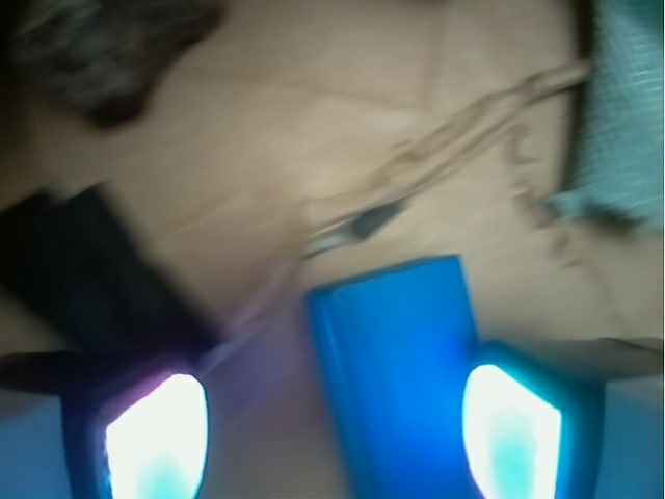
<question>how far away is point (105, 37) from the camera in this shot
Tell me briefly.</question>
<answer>Maybe 5.9 cm.</answer>
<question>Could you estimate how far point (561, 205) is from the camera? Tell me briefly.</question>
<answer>Point (561, 205) sits about 7.4 cm away.</answer>
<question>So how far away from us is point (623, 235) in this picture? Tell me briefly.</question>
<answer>Approximately 7.5 cm.</answer>
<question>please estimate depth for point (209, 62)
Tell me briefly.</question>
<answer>Estimated at 7.7 cm.</answer>
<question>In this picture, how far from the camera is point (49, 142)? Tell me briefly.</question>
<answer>Somewhere near 7.6 cm.</answer>
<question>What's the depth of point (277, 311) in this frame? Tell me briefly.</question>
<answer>Somewhere near 7.6 cm.</answer>
